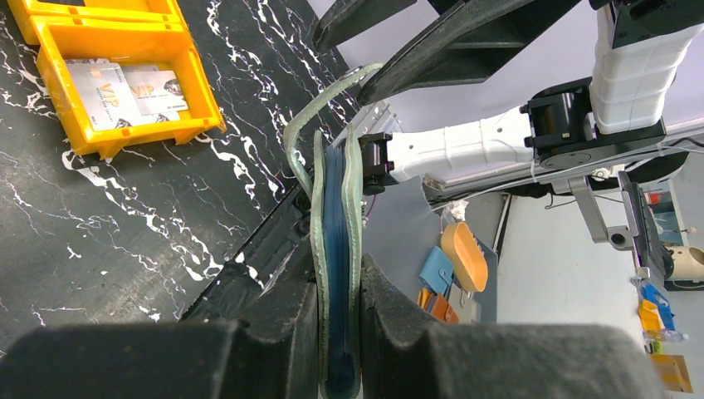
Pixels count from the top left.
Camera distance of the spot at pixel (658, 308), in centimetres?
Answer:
223.1
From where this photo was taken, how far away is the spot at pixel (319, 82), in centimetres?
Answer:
68.7
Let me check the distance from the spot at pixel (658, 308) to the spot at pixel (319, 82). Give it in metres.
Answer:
2.698
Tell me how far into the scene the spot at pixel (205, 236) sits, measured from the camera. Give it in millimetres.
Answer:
467
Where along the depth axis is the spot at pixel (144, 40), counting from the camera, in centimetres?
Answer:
39.9
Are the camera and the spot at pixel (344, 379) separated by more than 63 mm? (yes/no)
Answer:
yes
